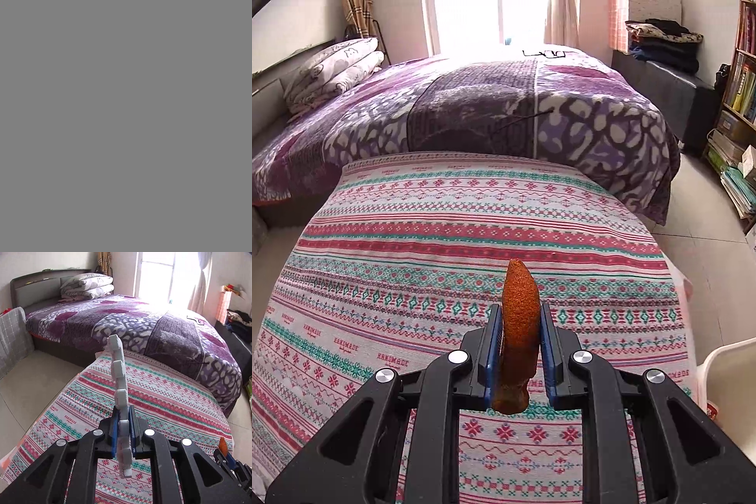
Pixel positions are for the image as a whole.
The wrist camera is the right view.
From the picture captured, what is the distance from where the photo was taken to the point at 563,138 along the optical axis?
392 millimetres

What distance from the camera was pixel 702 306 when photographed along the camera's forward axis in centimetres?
45.1

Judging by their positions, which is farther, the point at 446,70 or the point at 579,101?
the point at 446,70

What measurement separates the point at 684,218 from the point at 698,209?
11.1 cm

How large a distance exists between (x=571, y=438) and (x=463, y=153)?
1.462ft

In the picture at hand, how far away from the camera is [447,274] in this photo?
10.41 inches

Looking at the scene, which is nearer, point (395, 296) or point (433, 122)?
point (395, 296)

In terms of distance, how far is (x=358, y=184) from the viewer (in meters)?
0.40

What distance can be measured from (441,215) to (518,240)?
108 millimetres

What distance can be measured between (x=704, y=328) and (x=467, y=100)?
0.75 meters

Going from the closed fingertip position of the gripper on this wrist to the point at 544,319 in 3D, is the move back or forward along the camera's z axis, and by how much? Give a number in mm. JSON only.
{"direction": "back", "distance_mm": 27}

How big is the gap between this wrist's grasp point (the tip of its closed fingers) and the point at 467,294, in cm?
12.8

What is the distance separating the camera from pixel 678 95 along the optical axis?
73.2 cm

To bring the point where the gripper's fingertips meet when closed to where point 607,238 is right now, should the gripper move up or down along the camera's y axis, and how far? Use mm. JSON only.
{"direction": "up", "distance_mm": 54}

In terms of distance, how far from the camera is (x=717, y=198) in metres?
0.68

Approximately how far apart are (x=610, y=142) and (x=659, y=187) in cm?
14.9

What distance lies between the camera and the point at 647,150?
13.98 inches

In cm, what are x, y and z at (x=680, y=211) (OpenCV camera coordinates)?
(59.7, -14.1, 64.8)

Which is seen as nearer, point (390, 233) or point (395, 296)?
point (395, 296)

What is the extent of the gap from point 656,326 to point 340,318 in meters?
0.36

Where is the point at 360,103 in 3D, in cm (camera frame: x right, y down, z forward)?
(-46.2, -46.5, 54.3)

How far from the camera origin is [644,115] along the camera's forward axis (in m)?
0.35

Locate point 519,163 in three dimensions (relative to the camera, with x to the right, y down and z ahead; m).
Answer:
(0.023, -0.148, 0.382)

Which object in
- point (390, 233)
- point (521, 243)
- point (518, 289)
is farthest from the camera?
point (390, 233)

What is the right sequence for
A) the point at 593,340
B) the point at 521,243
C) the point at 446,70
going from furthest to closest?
1. the point at 446,70
2. the point at 521,243
3. the point at 593,340

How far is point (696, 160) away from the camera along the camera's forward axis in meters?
0.85

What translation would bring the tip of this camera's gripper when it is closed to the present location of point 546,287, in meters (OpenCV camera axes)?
(0.033, 0.000, 0.116)
